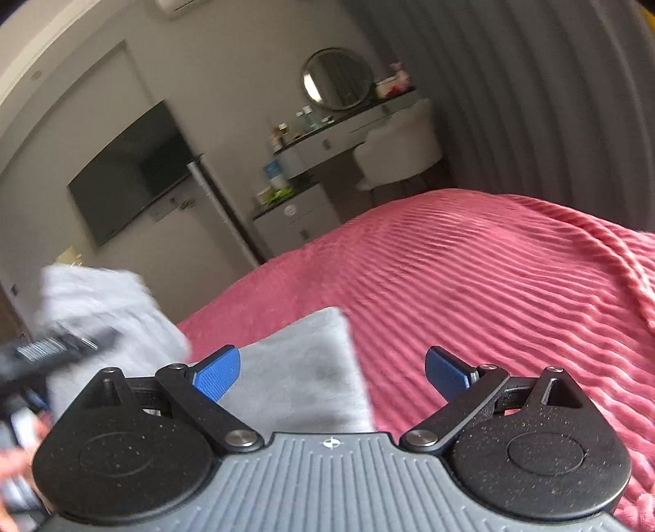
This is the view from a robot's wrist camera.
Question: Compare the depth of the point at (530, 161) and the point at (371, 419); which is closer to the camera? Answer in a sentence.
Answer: That's the point at (371, 419).

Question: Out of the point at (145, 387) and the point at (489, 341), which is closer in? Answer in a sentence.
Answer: Pretty sure it's the point at (145, 387).

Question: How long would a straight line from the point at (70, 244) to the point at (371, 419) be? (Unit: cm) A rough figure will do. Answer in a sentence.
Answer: I'd say 274 cm.

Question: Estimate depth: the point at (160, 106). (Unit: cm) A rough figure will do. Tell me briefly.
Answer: About 164 cm.

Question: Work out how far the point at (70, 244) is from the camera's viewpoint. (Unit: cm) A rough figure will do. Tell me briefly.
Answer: Approximately 184 cm.

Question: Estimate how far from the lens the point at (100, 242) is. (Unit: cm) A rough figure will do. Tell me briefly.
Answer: About 188 cm.

